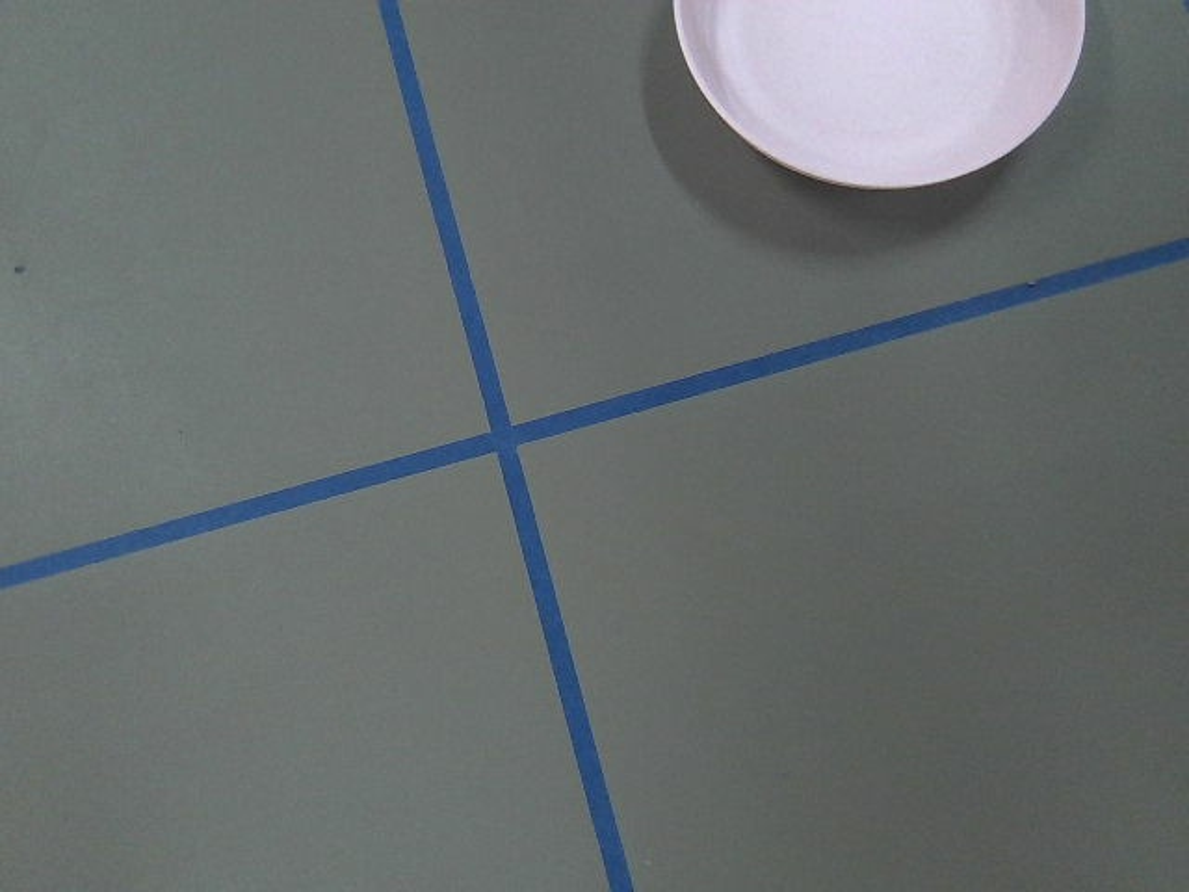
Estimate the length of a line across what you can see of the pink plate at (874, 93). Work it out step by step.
Actual size ~ 16.9 cm
Edge pixels: (705, 93), (1063, 93)
Size in the image = 1063 - 705 = 358 px
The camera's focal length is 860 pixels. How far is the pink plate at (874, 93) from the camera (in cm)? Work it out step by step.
Distance from the camera = focal length * actual size / size in the image = 860 * 16.9 / 358 = 40.6 cm
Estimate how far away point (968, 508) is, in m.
0.403
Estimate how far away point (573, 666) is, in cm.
39.8
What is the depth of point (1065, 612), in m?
0.395
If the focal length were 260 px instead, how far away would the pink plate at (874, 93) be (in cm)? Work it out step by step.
Distance from the camera = focal length * actual size / size in the image = 260 * 16.9 / 358 = 12.3 cm
